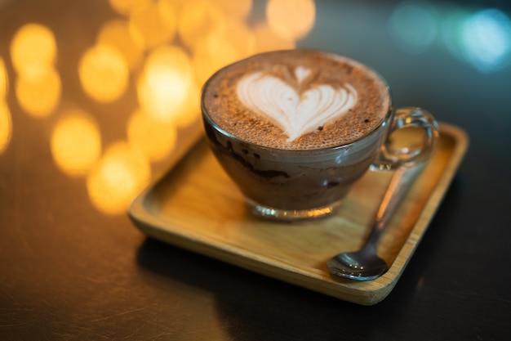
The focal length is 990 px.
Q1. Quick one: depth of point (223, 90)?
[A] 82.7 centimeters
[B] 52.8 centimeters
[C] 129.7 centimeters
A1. B

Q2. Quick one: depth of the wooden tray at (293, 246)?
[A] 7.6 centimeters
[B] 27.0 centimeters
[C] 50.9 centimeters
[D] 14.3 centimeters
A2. C

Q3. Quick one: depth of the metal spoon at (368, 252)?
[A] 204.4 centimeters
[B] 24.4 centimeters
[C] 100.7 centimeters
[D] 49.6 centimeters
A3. D

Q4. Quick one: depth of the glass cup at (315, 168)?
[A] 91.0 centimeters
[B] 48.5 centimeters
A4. B

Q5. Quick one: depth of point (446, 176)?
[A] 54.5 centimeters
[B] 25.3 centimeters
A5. A

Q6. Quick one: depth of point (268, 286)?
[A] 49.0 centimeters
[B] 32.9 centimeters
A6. A

